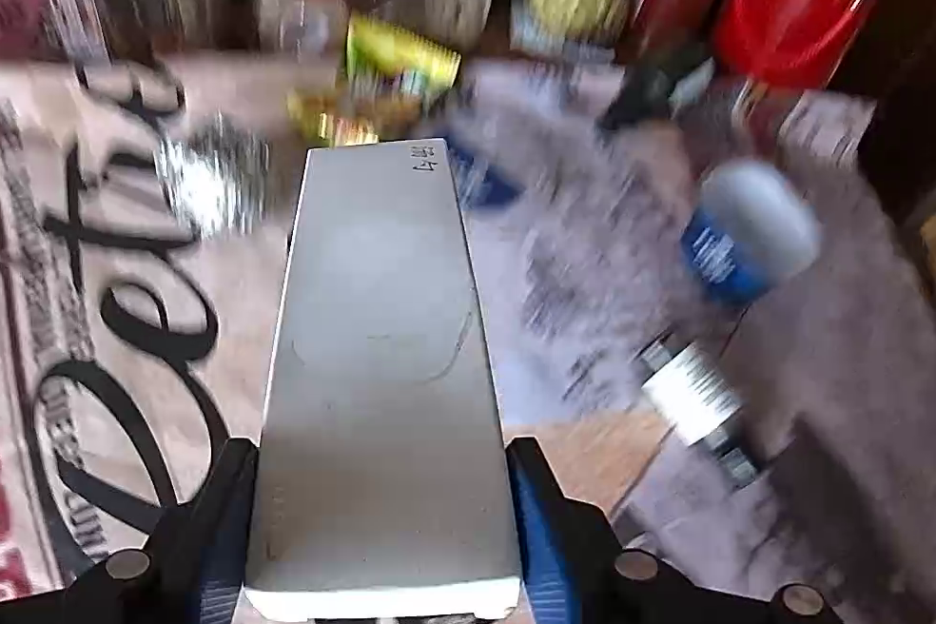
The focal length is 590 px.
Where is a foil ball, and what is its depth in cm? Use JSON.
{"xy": [212, 175], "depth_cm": 22.5}
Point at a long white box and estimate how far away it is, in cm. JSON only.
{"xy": [383, 341], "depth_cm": 11.9}
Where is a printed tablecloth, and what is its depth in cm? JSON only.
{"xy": [3, 284], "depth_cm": 23.2}
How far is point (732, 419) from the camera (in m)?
0.207
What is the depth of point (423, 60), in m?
0.293
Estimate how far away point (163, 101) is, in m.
0.266
